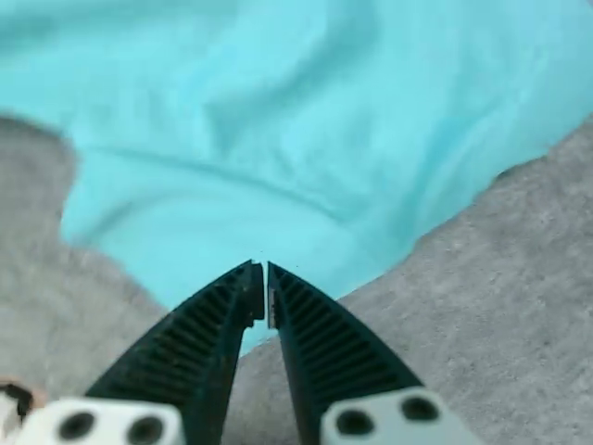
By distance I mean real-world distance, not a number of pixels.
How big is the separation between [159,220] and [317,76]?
0.096 m

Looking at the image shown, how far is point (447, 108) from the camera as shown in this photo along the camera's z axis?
169 millimetres

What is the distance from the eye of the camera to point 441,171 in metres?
0.181

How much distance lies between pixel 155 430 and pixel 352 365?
0.040 m

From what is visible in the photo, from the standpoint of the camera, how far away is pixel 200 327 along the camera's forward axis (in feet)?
0.326

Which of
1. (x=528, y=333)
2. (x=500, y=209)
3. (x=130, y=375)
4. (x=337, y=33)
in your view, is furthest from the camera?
(x=528, y=333)

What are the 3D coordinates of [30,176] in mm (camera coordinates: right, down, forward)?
(-116, -18, 188)

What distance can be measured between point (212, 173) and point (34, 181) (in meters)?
0.080

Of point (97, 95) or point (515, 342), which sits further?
point (515, 342)

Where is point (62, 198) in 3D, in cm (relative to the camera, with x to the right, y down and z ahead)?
(-10.4, -0.8, 19.2)

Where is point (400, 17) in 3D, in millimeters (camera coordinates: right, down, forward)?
(40, -73, 156)

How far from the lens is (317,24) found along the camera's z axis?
158 mm

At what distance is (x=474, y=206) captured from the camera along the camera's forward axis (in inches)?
7.42

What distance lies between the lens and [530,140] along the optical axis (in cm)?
17.3

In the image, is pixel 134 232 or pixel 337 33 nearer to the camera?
pixel 337 33

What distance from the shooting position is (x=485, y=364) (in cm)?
22.9

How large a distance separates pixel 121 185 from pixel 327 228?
0.095 metres

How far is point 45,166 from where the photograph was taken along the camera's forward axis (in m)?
0.186

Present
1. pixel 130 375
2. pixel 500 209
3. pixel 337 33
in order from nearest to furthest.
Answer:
pixel 130 375 < pixel 337 33 < pixel 500 209

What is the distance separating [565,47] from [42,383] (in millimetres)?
304

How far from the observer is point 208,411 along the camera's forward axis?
0.280 ft

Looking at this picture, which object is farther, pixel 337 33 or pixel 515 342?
pixel 515 342
